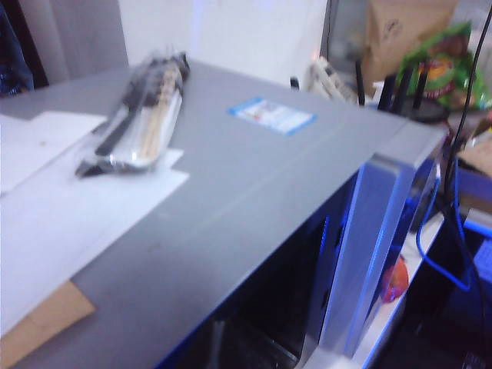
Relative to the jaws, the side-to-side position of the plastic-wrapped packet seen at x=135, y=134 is 71 millimetres to the left.
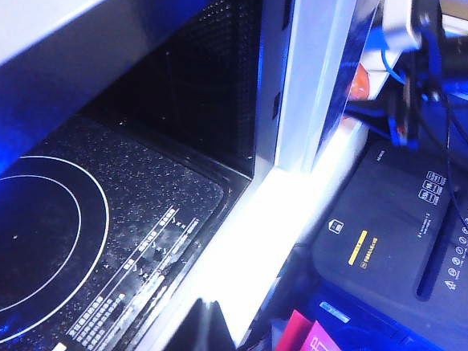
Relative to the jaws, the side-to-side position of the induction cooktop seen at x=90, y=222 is 108 millimetres to the left.
